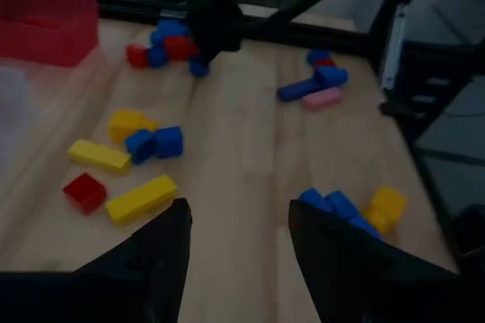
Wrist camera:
A person faces the camera. To push the yellow block at x=155, y=193 toward the smaller blue block at x=345, y=209, which way should they slide it, their right or left?
left
If a laser dot intended for the smaller blue block at x=345, y=209 fell on the small blue block at x=139, y=142, would the dot be off to the right or left of where it should be?
left
Starting at the middle of the photo, does the path to the yellow block at x=155, y=193 head away from or towards the right border?
away from
